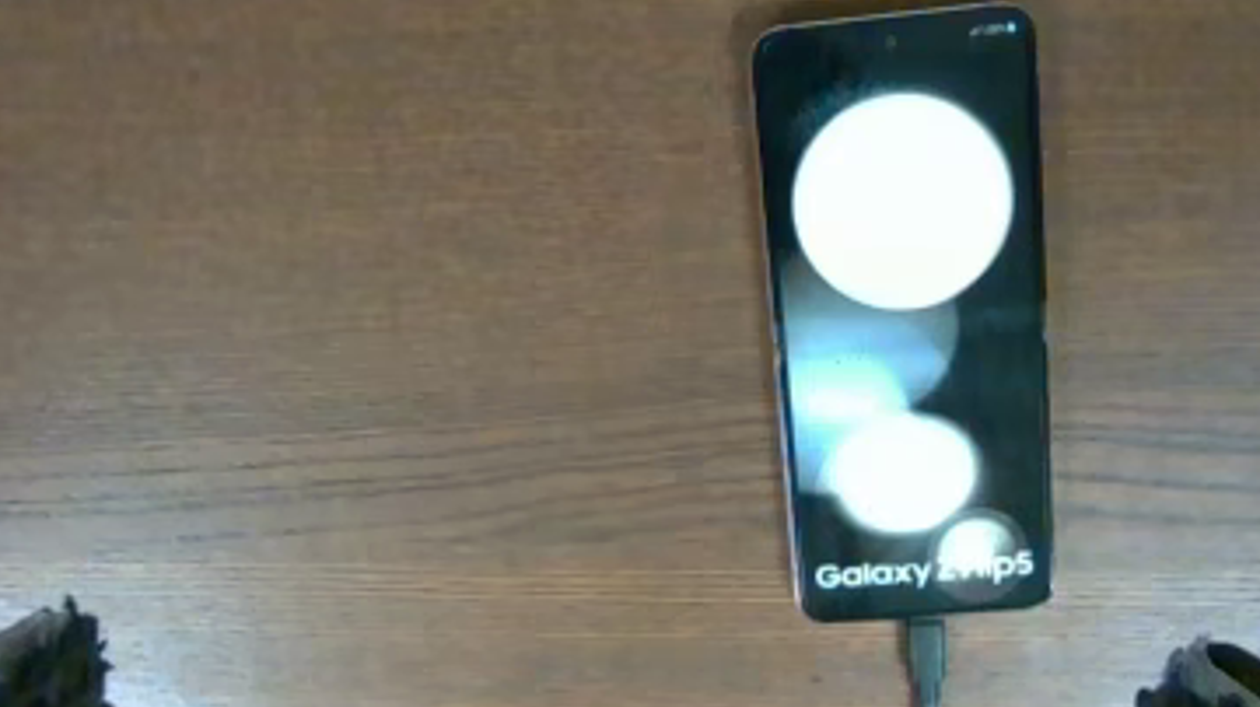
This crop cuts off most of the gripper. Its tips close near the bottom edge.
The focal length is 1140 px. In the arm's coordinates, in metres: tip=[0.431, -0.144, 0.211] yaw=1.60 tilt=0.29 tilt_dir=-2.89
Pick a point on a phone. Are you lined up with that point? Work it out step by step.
Phone: at (901, 173)
Going straight down, the gripper lands at: (701, 278)
Gap right in the image ≈ 0.051 m
Gap up in the image ≈ 0.031 m
Image right, in the arm's axes = (cos(yaw), sin(yaw)) = (cos(1.60), sin(1.60)) = (-0.029, 1.000)
Image up, in the arm's axes = (-sin(yaw), cos(yaw)) = (-1.000, -0.029)
Move = gap right × image right + gap up × image up = 0.051 × (-0.029, 1.000) + 0.031 × (-1.000, -0.029) = (-0.032, 0.050) m
Target = tip + move = (0.431, -0.144) + (-0.032, 0.050) = (0.399, -0.094) m
Length of the move = √((-0.032)² + 0.050²) = 0.059 m
Lined up (within 0.02 m)? 0.059 ≥ 0.02, so no
